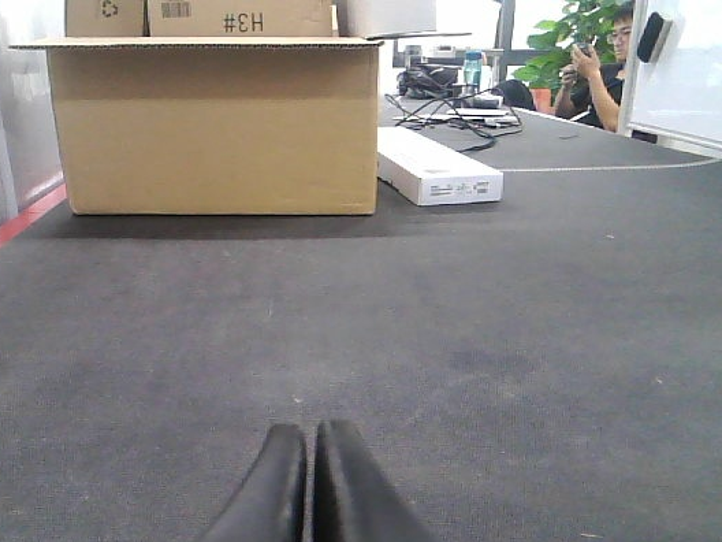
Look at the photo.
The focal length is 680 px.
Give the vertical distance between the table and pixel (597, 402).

0 mm.

